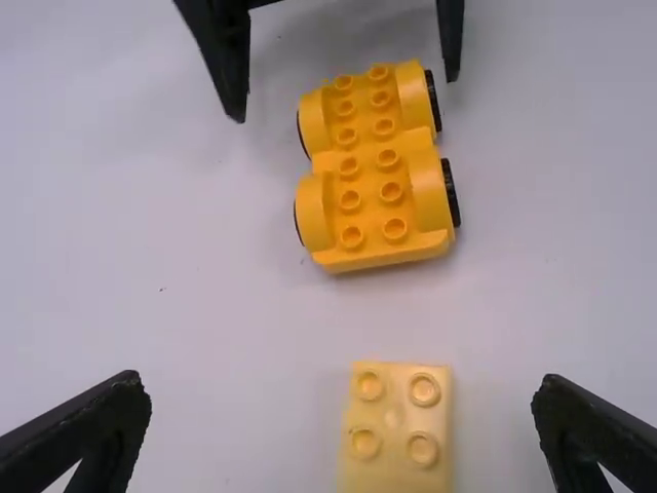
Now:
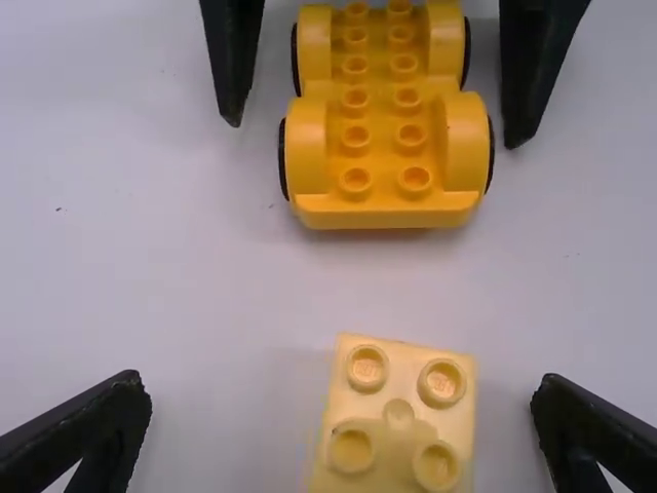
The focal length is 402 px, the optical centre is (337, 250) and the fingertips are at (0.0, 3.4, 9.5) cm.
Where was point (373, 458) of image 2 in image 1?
[377, 447]
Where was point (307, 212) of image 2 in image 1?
[321, 264]
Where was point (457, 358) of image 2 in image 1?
[432, 371]
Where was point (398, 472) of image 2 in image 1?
[396, 455]
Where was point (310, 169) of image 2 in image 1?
[318, 233]
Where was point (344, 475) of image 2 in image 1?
[360, 460]
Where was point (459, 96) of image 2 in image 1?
[420, 152]
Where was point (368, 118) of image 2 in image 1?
[359, 180]
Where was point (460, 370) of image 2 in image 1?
[433, 379]
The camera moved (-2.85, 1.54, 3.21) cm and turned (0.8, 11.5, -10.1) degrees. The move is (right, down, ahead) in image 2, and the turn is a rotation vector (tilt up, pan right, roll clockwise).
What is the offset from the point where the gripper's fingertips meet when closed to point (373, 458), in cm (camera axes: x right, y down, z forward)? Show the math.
Match in image 1: (377, 447)
Lens distortion: small
Without the rotation = (377, 447) rotated by (-0.8, -11.5, 10.1) degrees = (260, 453)
Shift in x = 260 - 373 = -113 px
Pixels from centre = 260 - 337 = -77 px
Depth = (focal length · move right - pixels from centre · move ahead) / shift = (402 · (-2.85) - (-77) · 3.21) / (-113) = (-1145.7 - (-247.17)) / (-113) = -898.53 / (-113) = 8.0 cm
Right of the camera = (x - centre x) · depth / focal length = (373 - 337) · 8.0 / 402 = 0.7 cm
Down from the camera = (y - centre y) · depth / focal length = (458 - 250) · 8.0 / 402 = 4.1 cm
Offset = (right, down, depth) - fingertips = (0.7, 4.1, 8.0) - (0.0, 3.4, 9.5) = (0.7, 0.7, -1.5) cm
Between the fingers? yes
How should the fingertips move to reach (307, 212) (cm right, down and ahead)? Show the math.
Match in image 1: (321, 264)
Lens distortion: small
Without the rotation = (321, 264) rotated by (-0.8, -11.5, 10.1) degrees = (236, 260)
Shift in x = 236 - 307 = -71 px
Pixels from centre = 236 - 337 = -101 px
Depth = (focal length · move right - pixels from centre · move ahead) / shift = (402 · (-2.85) - (-101) · 3.21) / (-71) = (-1145.7 - (-324.21)) / (-71) = -821.49 / (-71) = 11.6 cm
Right of the camera = (x - centre x) · depth / focal length = (307 - 337) · 11.6 / 402 = -0.9 cm
Down from the camera = (y - centre y) · depth / focal length = (212 - 250) · 11.6 / 402 = -1.1 cm
Offset = (right, down, depth) - fingertips = (-0.9, -1.1, 11.6) - (0.0, 3.4, 9.5) = (-0.9, -4.5, 2.1) cm
Between the fingers? no
